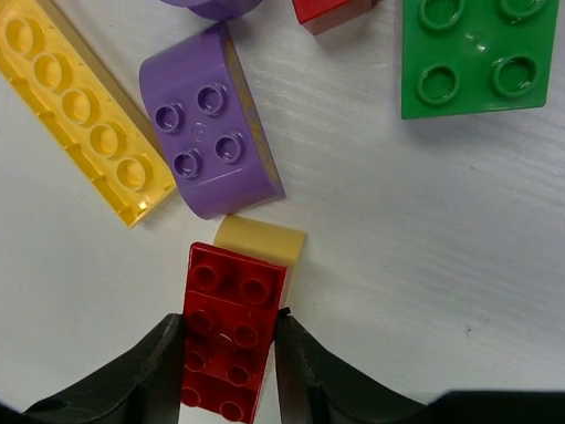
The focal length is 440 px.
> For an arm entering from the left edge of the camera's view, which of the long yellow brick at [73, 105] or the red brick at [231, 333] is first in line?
The long yellow brick
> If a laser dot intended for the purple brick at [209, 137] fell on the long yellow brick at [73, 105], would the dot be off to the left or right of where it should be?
Left
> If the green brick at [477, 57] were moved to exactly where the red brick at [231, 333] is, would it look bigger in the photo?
No
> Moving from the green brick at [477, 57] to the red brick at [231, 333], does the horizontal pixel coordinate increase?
No
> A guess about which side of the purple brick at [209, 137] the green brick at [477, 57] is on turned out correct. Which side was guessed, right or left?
Right
